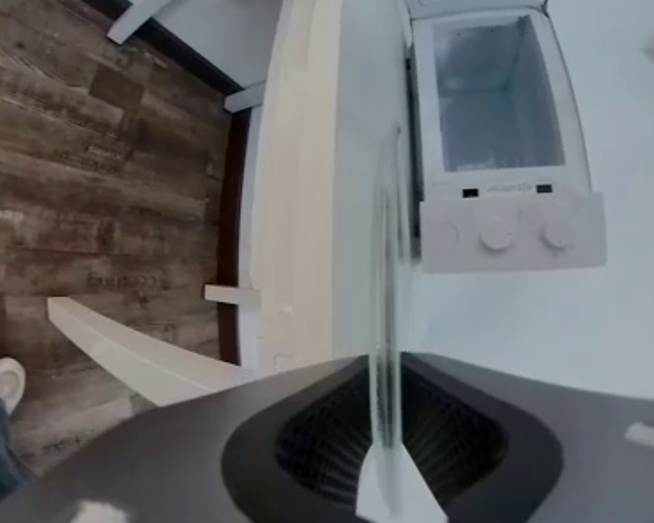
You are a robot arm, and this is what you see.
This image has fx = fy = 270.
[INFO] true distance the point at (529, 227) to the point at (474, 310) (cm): 40.2
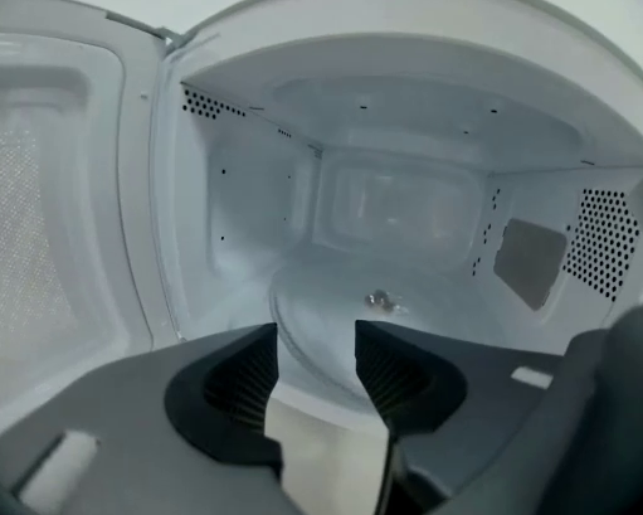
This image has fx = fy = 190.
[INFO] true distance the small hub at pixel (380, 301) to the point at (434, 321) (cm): 6.6
